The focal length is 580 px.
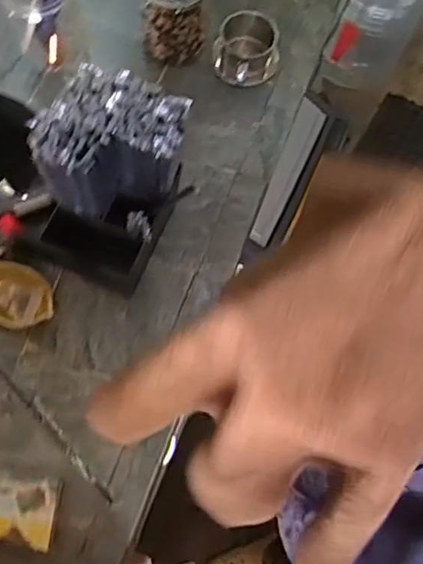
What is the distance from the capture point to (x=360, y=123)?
212.3 cm

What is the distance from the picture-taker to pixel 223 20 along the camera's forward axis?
0.785 metres

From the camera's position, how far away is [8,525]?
594mm

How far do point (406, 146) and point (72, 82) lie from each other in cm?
170.8

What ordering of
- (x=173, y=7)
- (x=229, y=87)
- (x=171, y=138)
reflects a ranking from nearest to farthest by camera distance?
(x=171, y=138)
(x=173, y=7)
(x=229, y=87)

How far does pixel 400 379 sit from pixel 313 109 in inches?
36.95

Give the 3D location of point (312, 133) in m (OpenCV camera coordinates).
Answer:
(0.200, -0.295, 1.152)

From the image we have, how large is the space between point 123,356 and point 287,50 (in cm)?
48.7

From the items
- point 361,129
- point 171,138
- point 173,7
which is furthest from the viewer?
point 361,129

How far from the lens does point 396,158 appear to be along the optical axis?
2.008 meters

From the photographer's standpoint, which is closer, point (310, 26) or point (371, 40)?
point (310, 26)

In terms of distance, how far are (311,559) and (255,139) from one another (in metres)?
0.524

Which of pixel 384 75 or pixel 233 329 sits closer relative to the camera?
pixel 233 329

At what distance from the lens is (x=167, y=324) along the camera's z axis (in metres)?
0.694

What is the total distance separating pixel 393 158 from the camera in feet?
6.572

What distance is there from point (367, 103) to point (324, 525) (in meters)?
1.961

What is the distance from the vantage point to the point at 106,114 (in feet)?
1.704

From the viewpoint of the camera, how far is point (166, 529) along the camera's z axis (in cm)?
160.4

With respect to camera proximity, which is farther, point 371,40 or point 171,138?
point 371,40

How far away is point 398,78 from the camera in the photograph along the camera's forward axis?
207.2cm

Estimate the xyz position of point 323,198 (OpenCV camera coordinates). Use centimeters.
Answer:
(6.0, -4.5, 31.5)

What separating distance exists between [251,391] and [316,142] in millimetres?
950

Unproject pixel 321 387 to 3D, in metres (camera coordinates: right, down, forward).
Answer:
(0.051, 0.049, 0.282)
